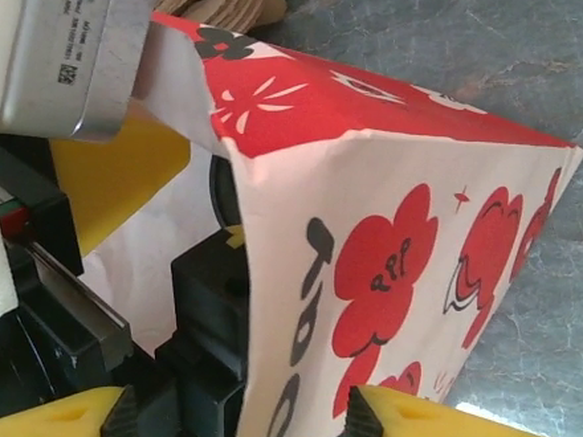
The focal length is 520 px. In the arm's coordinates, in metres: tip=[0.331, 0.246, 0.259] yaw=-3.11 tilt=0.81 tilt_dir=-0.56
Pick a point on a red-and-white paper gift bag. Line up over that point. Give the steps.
Red-and-white paper gift bag: at (384, 291)
Spot straight below the gripper: (535, 267)
Offset right in the picture ≈ 0.007 m, after correcting for the viewing angle (in raw pixels, the point is left of the landing spot)
Offset up in the picture ≈ 0.016 m, after correcting for the viewing angle (in raw pixels, the point is below the landing spot)
Picture right, in the arm's axes = (cos(yaw), sin(yaw)) = (cos(-3.11), sin(-3.11)) = (-1.000, -0.032)
Picture up, in the arm's axes = (-sin(yaw), cos(yaw)) = (0.032, -1.000)
Move = offset right × picture right + offset up × picture up = 0.007 × (-1.000, -0.032) + 0.016 × (0.032, -1.000) = (-0.006, -0.016) m
Goal = tip + move = (0.331, 0.246) + (-0.006, -0.016) = (0.325, 0.230) m
Length of the move = √((-0.006)² + (-0.016)²) = 0.017 m
Lined up before moving (within 0.02 m)? 0.017 < 0.02, so yes
